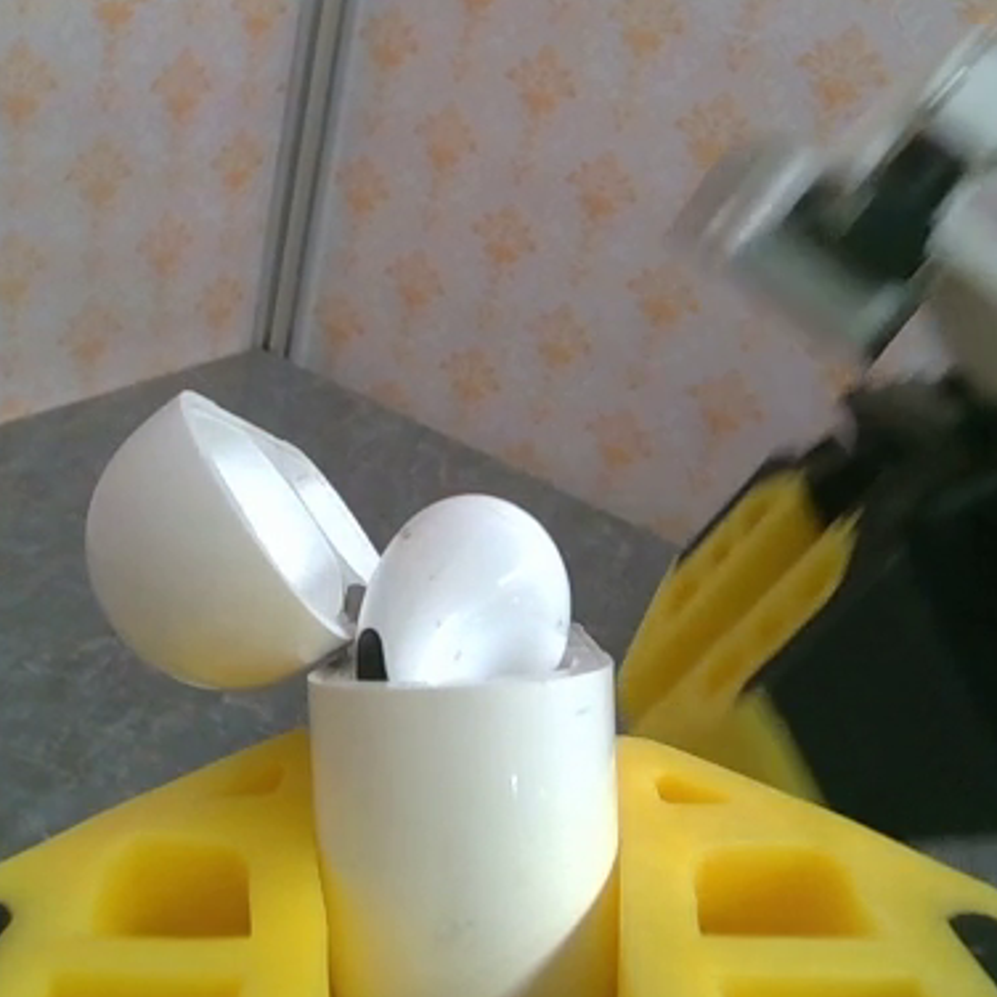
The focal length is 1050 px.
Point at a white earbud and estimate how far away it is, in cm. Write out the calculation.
Pixel: (465, 603)
Edges: (367, 589), (568, 589)
Span in pixels = 568 - 367 = 201 px
Physical span ≈ 1.4 cm
Distance from the camera = focal length · physical span / span in pixels = 1050 · 1.4 / 201 = 7.3 cm
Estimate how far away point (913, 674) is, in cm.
17.7
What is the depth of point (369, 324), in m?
0.931
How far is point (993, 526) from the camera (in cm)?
17.8
